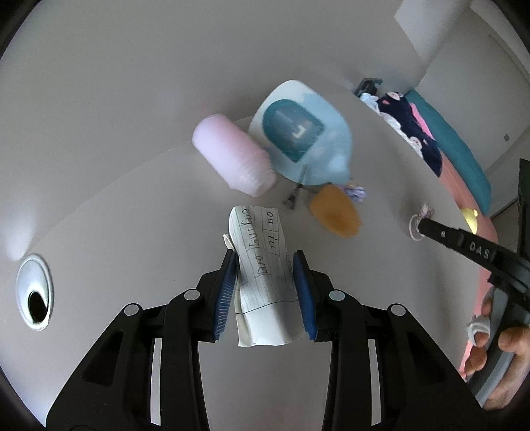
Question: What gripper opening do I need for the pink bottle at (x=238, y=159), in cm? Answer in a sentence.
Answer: The width of the pink bottle at (x=238, y=159) is 3.7 centimeters.

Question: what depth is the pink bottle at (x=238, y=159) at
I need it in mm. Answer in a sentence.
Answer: Relative to the camera, the pink bottle at (x=238, y=159) sits at a depth of 145 millimeters.

